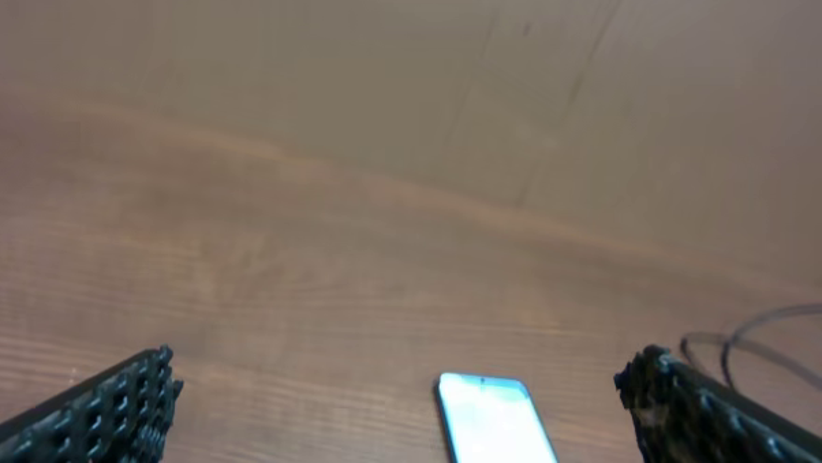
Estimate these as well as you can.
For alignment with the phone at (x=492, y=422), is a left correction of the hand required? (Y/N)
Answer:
N
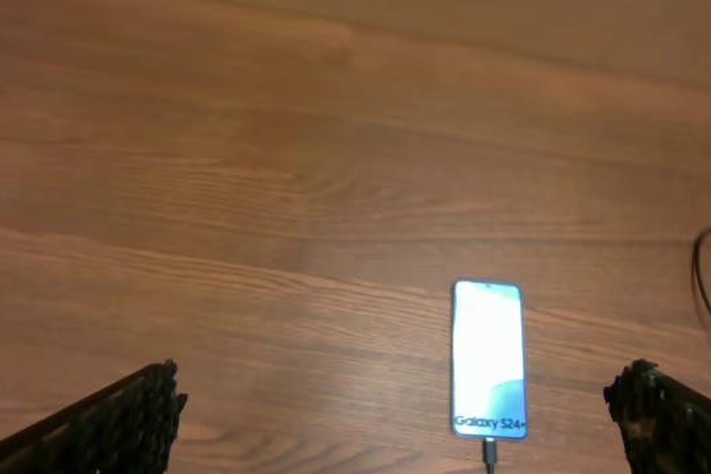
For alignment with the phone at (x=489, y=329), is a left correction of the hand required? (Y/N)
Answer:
N
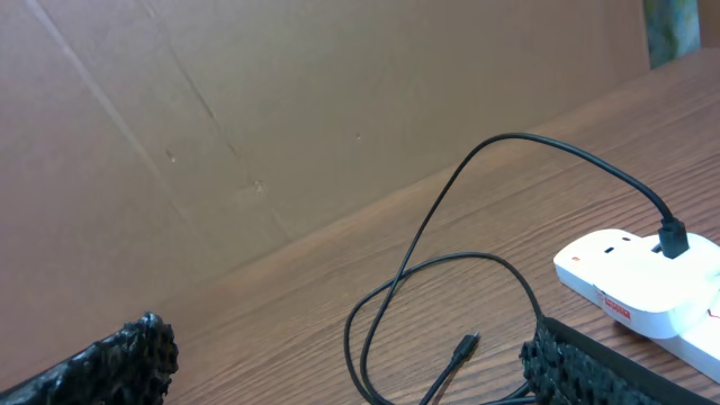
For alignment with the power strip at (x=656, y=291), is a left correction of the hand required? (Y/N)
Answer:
N
